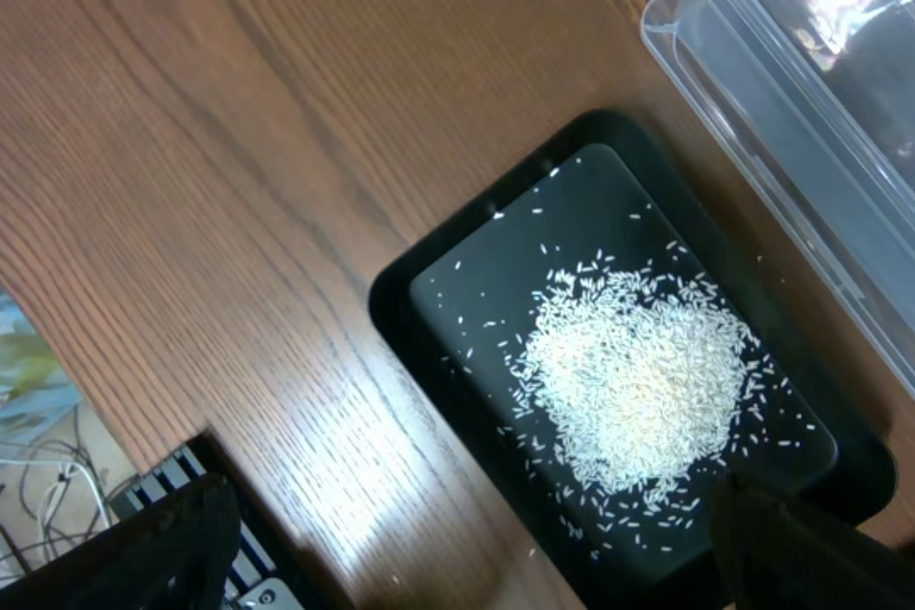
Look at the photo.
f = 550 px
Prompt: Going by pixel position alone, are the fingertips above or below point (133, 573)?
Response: The fingertips appear above point (133, 573) in the picture.

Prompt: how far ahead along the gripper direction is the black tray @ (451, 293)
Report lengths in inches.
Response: The black tray @ (451, 293): 9.9 in.

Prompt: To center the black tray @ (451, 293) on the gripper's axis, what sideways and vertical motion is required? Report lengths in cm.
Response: Move 1.0 cm left and 7.8 cm down.

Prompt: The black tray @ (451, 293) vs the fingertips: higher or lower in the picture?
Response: The black tray @ (451, 293) is higher in the picture.

